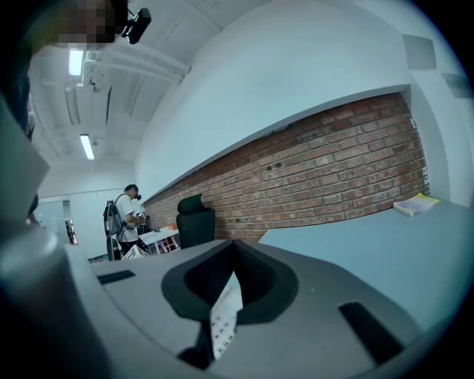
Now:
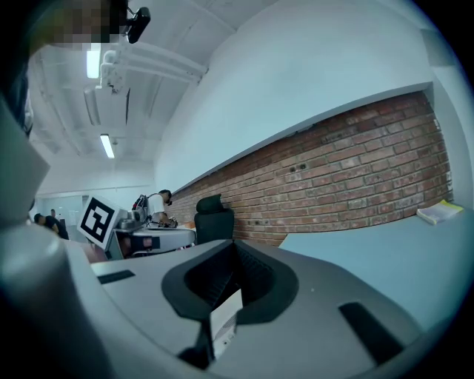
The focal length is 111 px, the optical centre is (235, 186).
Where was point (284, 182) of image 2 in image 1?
[261, 180]
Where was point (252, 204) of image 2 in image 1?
[232, 203]
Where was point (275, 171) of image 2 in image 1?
[252, 170]
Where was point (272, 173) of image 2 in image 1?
[250, 172]
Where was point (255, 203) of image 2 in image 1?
[235, 201]
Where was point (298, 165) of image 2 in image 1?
[275, 164]
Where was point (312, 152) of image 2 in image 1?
[288, 151]
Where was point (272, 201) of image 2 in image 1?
[251, 199]
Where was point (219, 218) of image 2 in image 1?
[201, 218]
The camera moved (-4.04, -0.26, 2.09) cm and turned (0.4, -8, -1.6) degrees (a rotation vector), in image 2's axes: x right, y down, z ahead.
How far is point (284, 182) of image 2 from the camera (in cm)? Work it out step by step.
Match in image 1: (261, 180)
Lens distortion: small
Corrected for the turn = (261, 180) rotated by (-0.4, 8, 1.6) degrees = (278, 182)
Parallax in x = 278 - 284 = -6 px, too small to triangulate
Depth by eye ≈ 75.2 cm
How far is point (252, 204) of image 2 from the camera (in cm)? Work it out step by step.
Match in image 1: (232, 203)
Lens distortion: small
Corrected for the turn = (232, 203) rotated by (-0.4, 8, 1.6) degrees = (247, 204)
Parallax in x = 247 - 252 = -5 px, too small to triangulate
Depth by eye ≈ 95.3 cm
